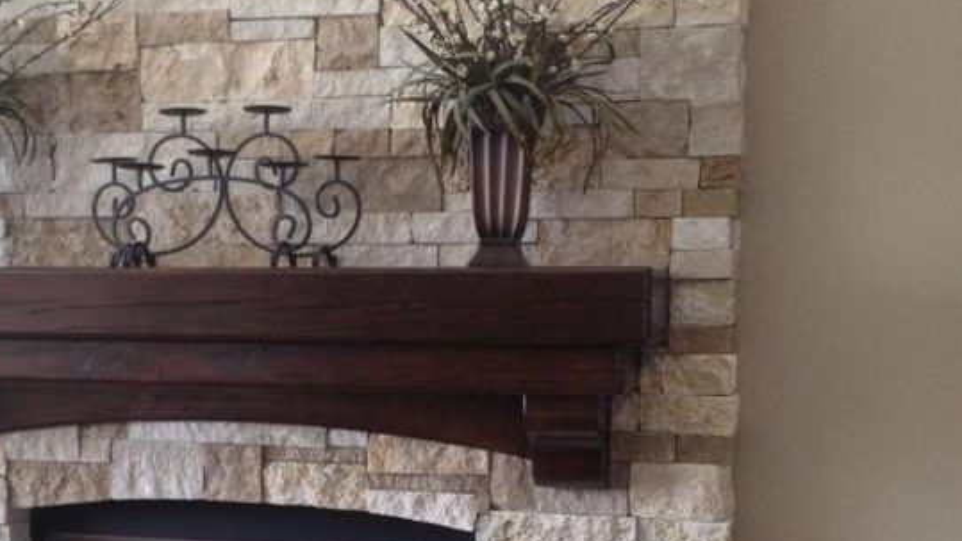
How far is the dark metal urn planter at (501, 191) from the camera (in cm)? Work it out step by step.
Edges: (501, 131), (501, 268)
Real size ≈ 20.8 cm
Apparent size = 268 - 131 = 137 px
Focal length ≈ 1600 px
Depth = focal length · real size / apparent size = 1600 · 20.8 / 137 = 242.9 cm
